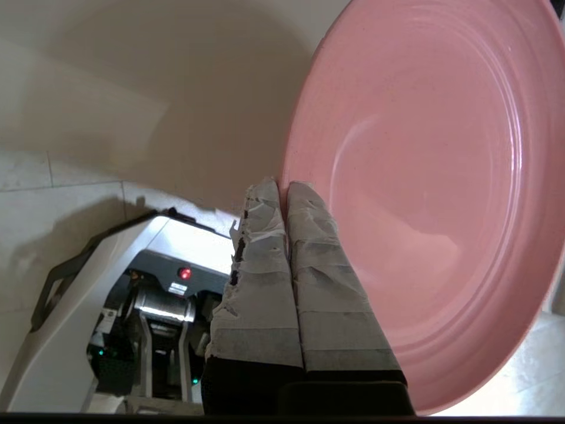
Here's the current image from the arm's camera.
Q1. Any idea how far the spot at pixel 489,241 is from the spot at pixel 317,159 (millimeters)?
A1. 120 mm

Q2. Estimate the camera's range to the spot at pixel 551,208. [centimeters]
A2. 21.7 cm

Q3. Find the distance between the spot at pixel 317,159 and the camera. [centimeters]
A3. 16.6 cm

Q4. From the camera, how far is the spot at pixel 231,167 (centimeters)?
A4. 26.7 cm

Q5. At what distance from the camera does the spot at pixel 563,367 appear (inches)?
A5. 85.7 in

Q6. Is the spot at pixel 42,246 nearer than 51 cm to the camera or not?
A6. No

